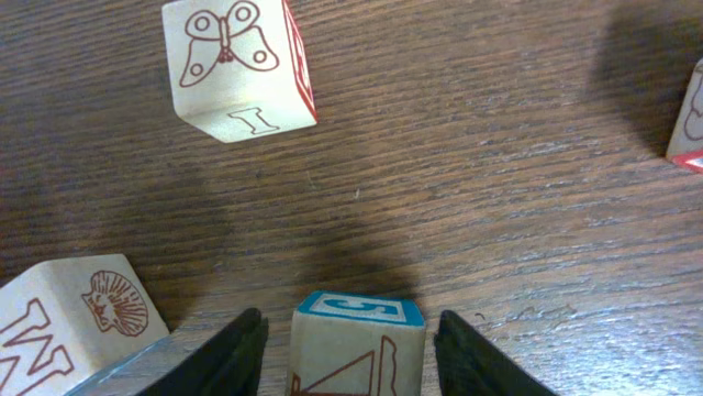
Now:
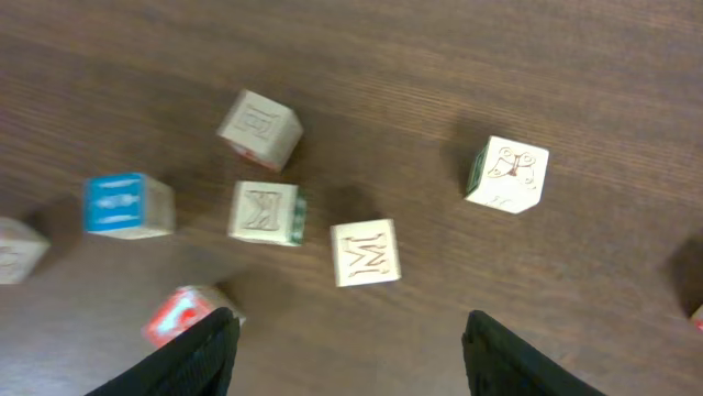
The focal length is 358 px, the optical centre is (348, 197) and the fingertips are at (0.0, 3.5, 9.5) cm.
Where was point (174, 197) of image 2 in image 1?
out of view
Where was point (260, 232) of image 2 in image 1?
out of view
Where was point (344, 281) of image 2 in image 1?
out of view
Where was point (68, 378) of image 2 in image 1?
out of view
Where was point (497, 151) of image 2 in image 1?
[181, 29]
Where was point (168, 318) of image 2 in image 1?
out of view
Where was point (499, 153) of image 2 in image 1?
[186, 31]
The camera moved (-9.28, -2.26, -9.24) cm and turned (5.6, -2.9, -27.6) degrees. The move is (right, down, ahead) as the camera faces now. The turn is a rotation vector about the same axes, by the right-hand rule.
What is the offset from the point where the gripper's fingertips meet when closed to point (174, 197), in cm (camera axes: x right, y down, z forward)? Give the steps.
Same point in image 1: out of view, so can't triangulate
Estimated depth ≈ 22.3 cm
Right of the camera = (x − centre x) × depth ÷ focal length = (174 − 348) × 22.3 ÷ 358 = -10.8 cm
Down from the camera = (y − centre y) × depth ÷ focal length = (197 − 197) × 22.3 ÷ 358 = 0.0 cm
Offset = (right, down, depth) − fingertips = (-10.8, 0.0, 22.3) − (0.0, 3.5, 9.5) = (-10.8, -3.5, 12.8) cm
Is that point where the fingertips would close? no
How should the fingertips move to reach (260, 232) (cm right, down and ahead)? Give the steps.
Same point in image 1: out of view, so can't triangulate
Estimated depth ≈ 18.3 cm
Right of the camera = (x − centre x) × depth ÷ focal length = (260 − 348) × 18.3 ÷ 358 = -4.5 cm
Down from the camera = (y − centre y) × depth ÷ focal length = (232 − 197) × 18.3 ÷ 358 = 1.8 cm
Offset = (right, down, depth) − fingertips = (-4.5, 1.8, 18.3) − (0.0, 3.5, 9.5) = (-4.5, -1.7, 8.8) cm
Is that point where the fingertips would close? no
